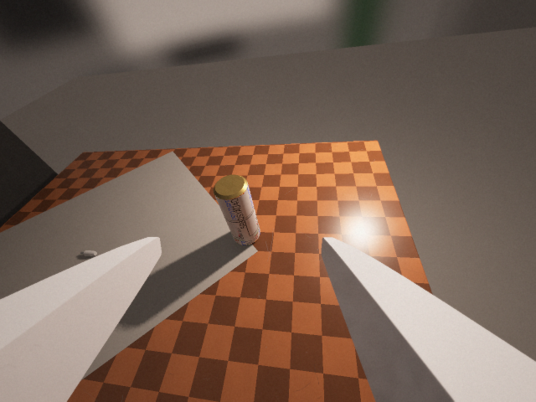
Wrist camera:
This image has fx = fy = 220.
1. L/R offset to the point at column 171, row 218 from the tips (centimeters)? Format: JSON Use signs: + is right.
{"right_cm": -19.0}
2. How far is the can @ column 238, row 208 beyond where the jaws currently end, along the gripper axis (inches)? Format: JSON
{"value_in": 8.7}
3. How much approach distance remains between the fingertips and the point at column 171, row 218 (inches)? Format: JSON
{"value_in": 14.2}
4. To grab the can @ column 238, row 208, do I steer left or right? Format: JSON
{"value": "left"}
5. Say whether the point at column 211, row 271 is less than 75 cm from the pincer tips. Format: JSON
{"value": true}
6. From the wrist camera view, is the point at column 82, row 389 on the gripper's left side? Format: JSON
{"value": true}
